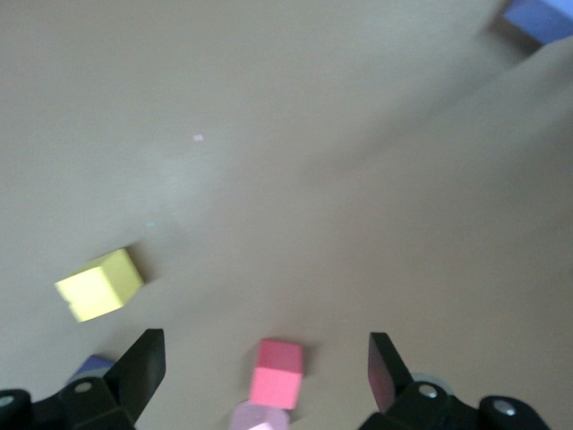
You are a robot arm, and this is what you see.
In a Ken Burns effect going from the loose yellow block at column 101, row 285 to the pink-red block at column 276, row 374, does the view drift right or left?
Right.
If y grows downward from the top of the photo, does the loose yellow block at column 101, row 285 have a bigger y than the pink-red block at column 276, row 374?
No.
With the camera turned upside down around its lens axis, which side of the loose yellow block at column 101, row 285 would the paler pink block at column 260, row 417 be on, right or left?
Left.
